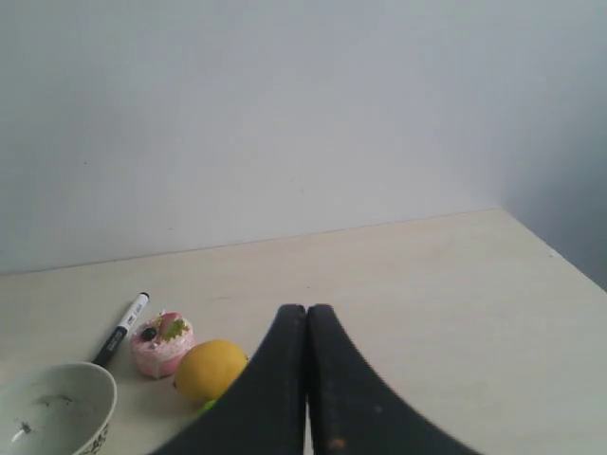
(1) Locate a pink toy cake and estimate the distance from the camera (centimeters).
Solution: (162,344), 49 centimetres
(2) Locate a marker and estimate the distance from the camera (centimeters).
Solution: (122,328), 56 centimetres
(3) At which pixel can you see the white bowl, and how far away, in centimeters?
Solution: (52,408), 45 centimetres
